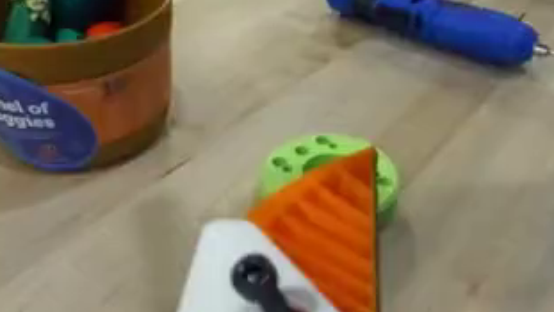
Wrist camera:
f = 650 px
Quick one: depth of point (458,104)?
I'd say 20.4 inches.
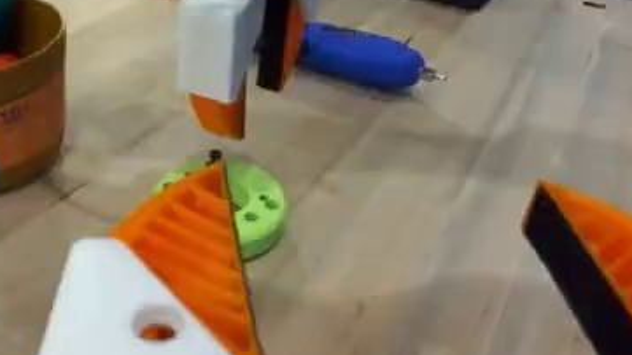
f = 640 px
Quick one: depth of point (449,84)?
I'd say 24.8 inches.
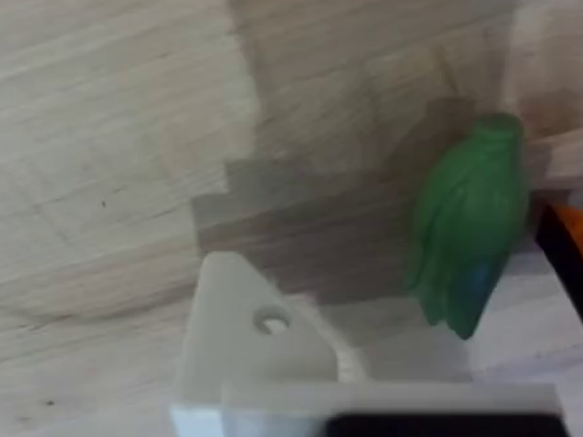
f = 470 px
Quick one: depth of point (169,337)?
I'd say 7.7 inches.
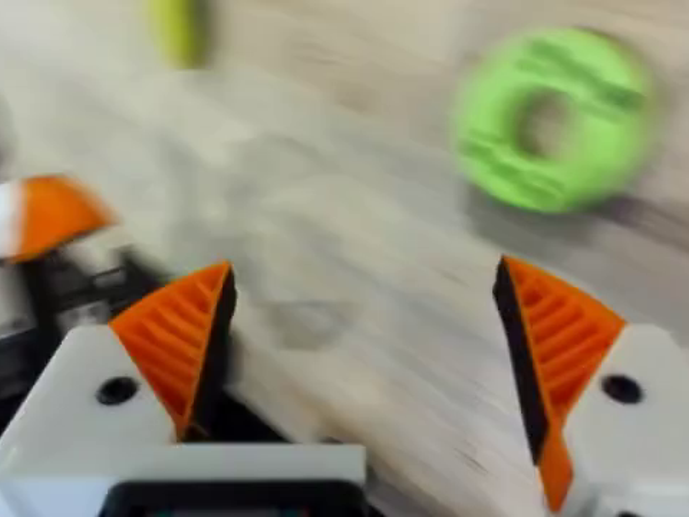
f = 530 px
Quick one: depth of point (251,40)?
I'd say 15.3 inches.
